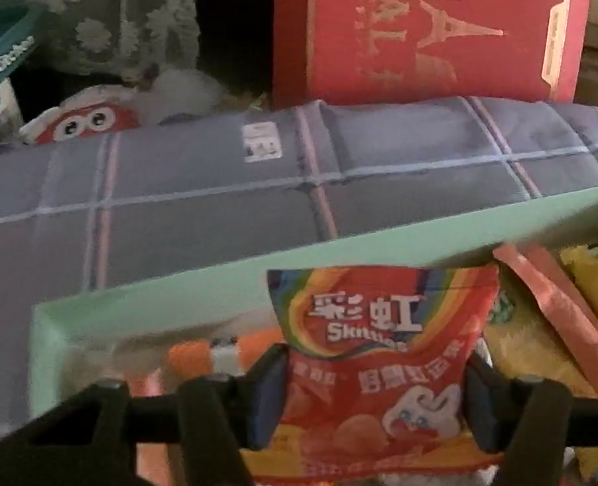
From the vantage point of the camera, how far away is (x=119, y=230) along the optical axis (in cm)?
32.1

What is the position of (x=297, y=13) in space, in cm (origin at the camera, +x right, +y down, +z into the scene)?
(-0.7, -22.9, 45.7)

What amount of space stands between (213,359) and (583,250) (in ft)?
0.776

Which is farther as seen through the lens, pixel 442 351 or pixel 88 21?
pixel 88 21

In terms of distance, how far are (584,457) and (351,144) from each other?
0.893 ft

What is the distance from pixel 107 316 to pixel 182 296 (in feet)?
0.132

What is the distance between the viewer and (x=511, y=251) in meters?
0.268

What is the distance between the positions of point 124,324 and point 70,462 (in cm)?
18.0

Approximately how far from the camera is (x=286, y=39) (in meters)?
0.480

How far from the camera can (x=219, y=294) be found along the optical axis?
24.2 centimetres

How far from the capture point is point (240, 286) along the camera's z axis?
0.242m

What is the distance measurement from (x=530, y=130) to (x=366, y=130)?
0.151m

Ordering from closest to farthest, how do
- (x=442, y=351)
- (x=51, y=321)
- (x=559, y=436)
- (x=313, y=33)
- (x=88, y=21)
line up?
(x=559, y=436)
(x=442, y=351)
(x=51, y=321)
(x=313, y=33)
(x=88, y=21)

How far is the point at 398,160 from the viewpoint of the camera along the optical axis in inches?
14.34

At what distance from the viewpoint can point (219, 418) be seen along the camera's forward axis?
0.085 m

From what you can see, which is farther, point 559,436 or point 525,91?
point 525,91

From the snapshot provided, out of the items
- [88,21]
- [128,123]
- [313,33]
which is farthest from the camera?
[88,21]

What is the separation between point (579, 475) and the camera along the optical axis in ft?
0.662

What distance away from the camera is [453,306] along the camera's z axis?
0.126 metres

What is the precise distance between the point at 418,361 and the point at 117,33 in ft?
2.690

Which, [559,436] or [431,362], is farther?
[431,362]

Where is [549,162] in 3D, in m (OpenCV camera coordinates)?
(0.207, -0.068, 0.369)

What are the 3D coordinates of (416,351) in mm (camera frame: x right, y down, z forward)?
(31, 30, 128)
